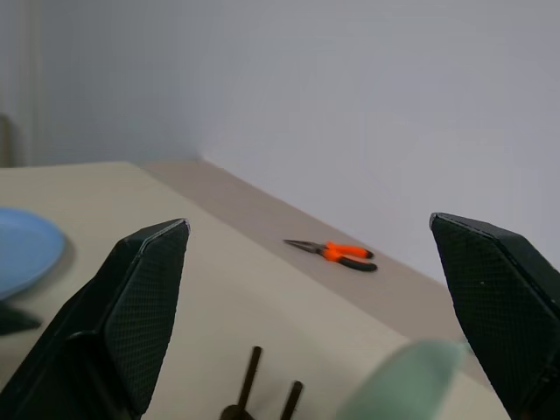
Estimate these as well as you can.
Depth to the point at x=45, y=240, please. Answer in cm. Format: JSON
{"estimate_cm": 42.7}
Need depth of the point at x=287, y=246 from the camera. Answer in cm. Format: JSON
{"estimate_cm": 59.2}
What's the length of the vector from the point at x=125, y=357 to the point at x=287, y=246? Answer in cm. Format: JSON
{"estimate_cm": 53.2}
